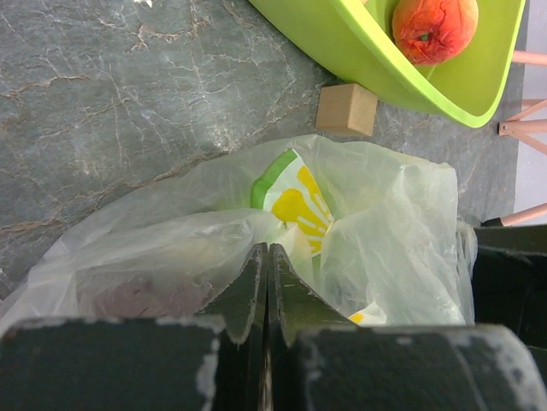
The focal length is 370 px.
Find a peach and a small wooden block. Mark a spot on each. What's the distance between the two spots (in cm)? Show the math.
Peach: pixel (435, 26), depth ~ 27.8 cm
Small wooden block: pixel (347, 108), depth ~ 24.8 cm
Offset in the image plane ~ 10.2 cm
Depth offset = 27.8 - 24.8 = 3.0 cm
Total distance = sqrt(offset in the image plane**2 + depth offset**2) = sqrt(10.2**2 + 3.0**2) = 10.6 cm
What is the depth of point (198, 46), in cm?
19.8
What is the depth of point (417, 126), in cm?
37.2
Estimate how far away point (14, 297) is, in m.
0.154
